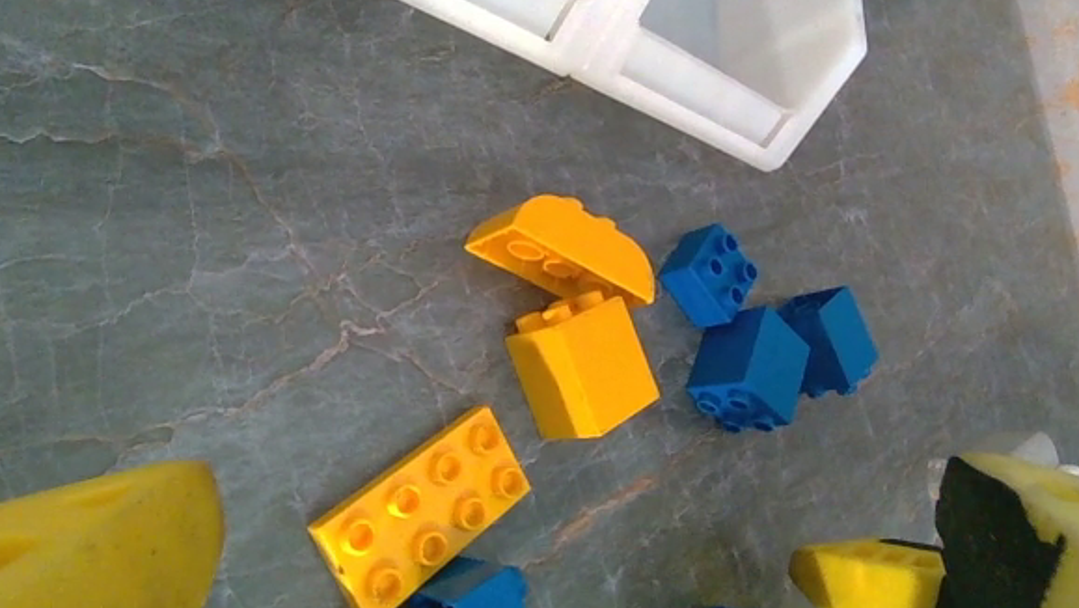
Is the flat yellow plate located at (422, 511) too wide to grasp if the fingers open to 2.3 inches?

nope

i want the flat yellow plate located at (422, 511) where the yellow cube located at (578, 366) is. how far left/right, up/down and forward/back in camera terms? Measure in inches.

1.8 inches to the right, 1.5 inches up, 0.9 inches forward

